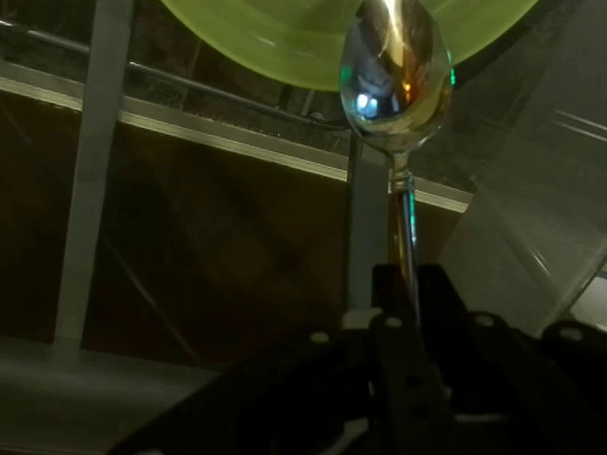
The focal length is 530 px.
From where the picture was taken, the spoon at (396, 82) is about 0.17 m away.
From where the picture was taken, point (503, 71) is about 0.25 m away.
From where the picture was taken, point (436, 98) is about 0.17 m away.
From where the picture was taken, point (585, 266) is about 0.31 m away.
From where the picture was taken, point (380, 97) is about 0.17 m away.
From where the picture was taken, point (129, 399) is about 0.34 m away.
